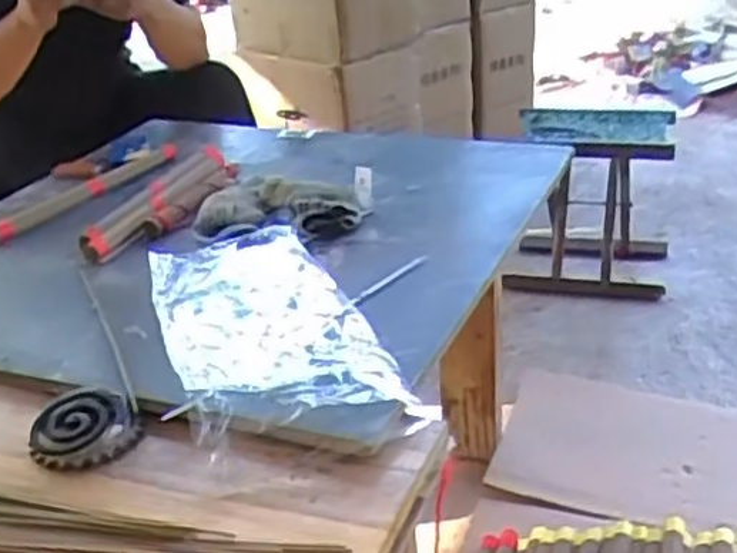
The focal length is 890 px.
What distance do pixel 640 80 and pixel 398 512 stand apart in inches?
97.44

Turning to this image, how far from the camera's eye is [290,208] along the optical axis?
1.004 metres

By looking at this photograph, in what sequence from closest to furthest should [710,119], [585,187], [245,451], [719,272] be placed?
[245,451], [719,272], [585,187], [710,119]

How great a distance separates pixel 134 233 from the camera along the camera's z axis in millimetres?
1004

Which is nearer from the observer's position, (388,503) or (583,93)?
(388,503)

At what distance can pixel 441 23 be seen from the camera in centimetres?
216.7

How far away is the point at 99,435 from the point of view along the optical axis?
26.00 inches

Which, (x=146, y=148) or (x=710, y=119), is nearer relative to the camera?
(x=146, y=148)

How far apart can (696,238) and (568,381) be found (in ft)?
2.129

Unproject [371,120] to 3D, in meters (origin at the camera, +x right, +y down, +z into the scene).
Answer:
(0.007, -0.370, 2.110)

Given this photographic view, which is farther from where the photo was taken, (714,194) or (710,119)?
(710,119)

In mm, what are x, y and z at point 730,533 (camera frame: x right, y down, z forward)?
(382, 272, 955)

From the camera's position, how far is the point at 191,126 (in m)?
1.374

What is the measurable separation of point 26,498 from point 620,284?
50.70 inches

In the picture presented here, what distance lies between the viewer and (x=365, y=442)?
2.105 ft

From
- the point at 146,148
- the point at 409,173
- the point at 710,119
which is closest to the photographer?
the point at 409,173

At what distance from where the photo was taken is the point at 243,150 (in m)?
1.313

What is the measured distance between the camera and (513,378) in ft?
4.793

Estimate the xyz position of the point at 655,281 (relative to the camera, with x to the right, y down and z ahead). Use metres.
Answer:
(0.545, 0.009, 1.713)

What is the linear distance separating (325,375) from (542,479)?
0.618 metres

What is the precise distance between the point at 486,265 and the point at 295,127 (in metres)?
0.572

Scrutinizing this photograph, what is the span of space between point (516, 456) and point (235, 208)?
53.1cm

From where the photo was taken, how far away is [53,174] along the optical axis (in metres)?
1.244
